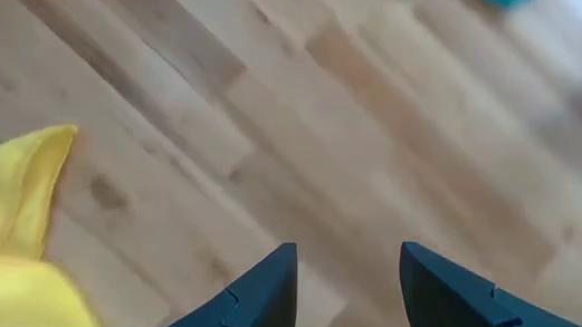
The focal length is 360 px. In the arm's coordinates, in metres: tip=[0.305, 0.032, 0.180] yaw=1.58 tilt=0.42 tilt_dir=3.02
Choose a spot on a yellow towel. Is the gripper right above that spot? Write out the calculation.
Yellow towel: pixel (18, 297)
Going straight down, the gripper lands at: (318, 230)
Error right in the image: about -0.208 m
Error up in the image: about -0.045 m
Image right, in the arm's axes = (cos(yaw), sin(yaw)) = (cos(1.58), sin(1.58)) = (-0.009, 1.000)
Image up, in the arm's axes = (-sin(yaw), cos(yaw)) = (-1.000, -0.009)
Move = error right * image right + error up * image up = -0.208 * (-0.009, 1.000) + (-0.045) * (-1.000, -0.009) = (0.047, -0.208) m
Goal = tip + move = (0.305, 0.032) + (0.047, -0.208) = (0.352, -0.176) m
Length of the move = sqrt(0.047^2 + (-0.208)^2) = 0.213 m
Lined up (within 0.02 m)? 0.213 >= 0.02, so no
